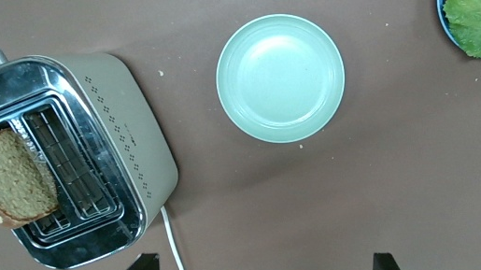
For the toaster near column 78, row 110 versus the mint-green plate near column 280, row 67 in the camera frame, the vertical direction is down.
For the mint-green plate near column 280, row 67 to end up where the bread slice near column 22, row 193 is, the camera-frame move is 283 mm left, 167 mm down and 174 mm back.
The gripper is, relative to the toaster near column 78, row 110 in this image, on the right.
